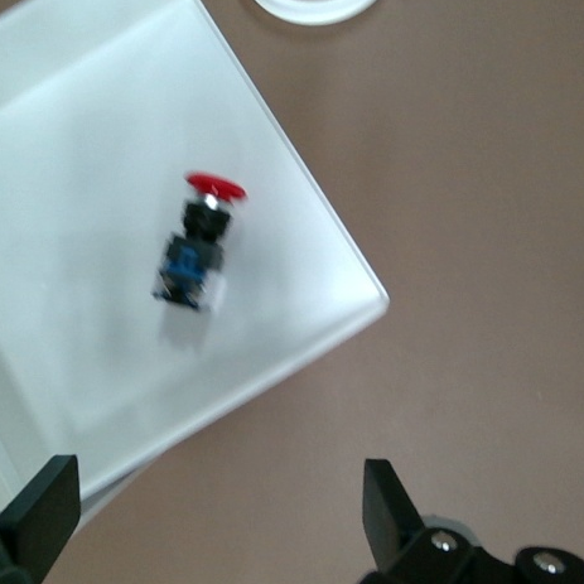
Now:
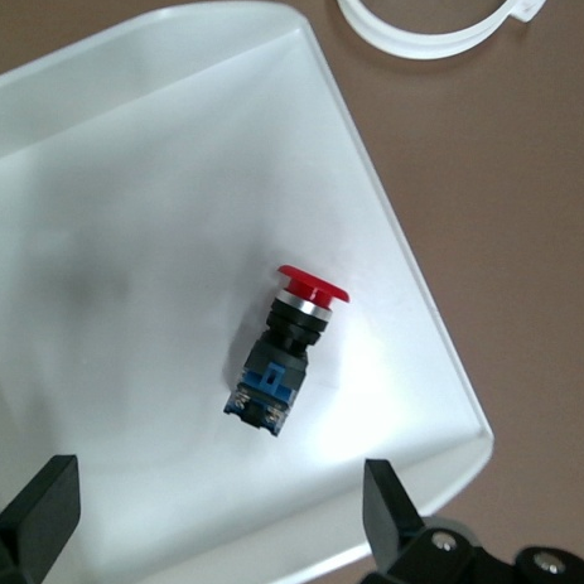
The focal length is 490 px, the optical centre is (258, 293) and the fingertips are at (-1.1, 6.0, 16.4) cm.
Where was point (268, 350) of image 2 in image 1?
[182, 241]
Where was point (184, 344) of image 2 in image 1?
[123, 258]
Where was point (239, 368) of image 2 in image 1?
[163, 261]
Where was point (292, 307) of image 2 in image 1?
[198, 206]
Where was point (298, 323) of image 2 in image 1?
[204, 216]
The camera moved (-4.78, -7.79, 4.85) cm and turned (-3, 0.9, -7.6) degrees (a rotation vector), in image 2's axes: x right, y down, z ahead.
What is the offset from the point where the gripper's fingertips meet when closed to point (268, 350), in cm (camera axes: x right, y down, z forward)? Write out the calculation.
In image 1: (182, 241)
Lens distortion: small
With the camera's turn undone = (182, 241) rotated by (3, -0.9, 7.6) degrees = (183, 205)
Shift in y = 205 - 350 = -145 px
Pixels from centre = 205 - 293 = -88 px
Depth = (focal length * move down - pixels from centre * move ahead) / shift = (490 * (-7.79) - (-88) * 4.85) / (-145) = (-3817.1 - (-426.8)) / (-145) = -3390.3 / (-145) = 23.4 cm
Right of the camera = (x - centre x) * depth / focal length = (268 - 258) * 23.4 / 490 = 0.5 cm
Down from the camera = (y - centre y) * depth / focal length = (350 - 293) * 23.4 / 490 = 2.7 cm
From the fingertips = (right, down, depth) - fingertips = (0.5, 2.7, 23.4) - (-1.1, 6.0, 16.4) = (1.6, -3.3, 7.0) cm
Between the fingers? no
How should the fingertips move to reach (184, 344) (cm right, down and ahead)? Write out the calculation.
In image 1: (123, 258)
Lens distortion: small
With the camera's turn undone = (123, 258) rotated by (3, -0.9, 7.6) degrees = (121, 214)
Shift in y = 214 - 344 = -130 px
Pixels from centre = 214 - 293 = -79 px
Depth = (focal length * move down - pixels from centre * move ahead) / shift = (490 * (-7.79) - (-79) * 4.85) / (-130) = (-3817.1 - (-383.15)) / (-130) = -3433.95 / (-130) = 26.4 cm
Right of the camera = (x - centre x) * depth / focal length = (184 - 258) * 26.4 / 490 = -4.0 cm
Down from the camera = (y - centre y) * depth / focal length = (344 - 293) * 26.4 / 490 = 2.7 cm
From the fingertips = (right, down, depth) - fingertips = (-4.0, 2.7, 26.4) - (-1.1, 6.0, 16.4) = (-2.9, -3.3, 10.0) cm
Between the fingers? no
